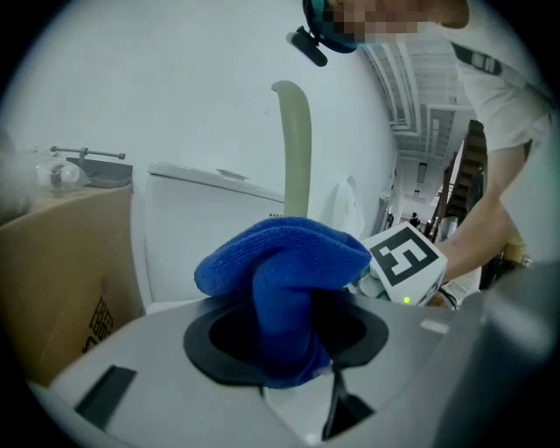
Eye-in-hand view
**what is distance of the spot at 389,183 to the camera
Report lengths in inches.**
That's 79.3 inches.

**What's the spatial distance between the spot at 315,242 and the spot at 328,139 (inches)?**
I get 34.9 inches.

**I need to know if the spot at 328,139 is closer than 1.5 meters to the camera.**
Yes.

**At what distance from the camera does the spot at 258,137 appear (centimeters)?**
That's 47.9 centimeters.

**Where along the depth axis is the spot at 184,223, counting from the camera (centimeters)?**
The camera is 23.4 centimeters from the spot at 184,223.

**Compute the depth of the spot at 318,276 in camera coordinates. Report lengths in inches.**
Around 2.7 inches.

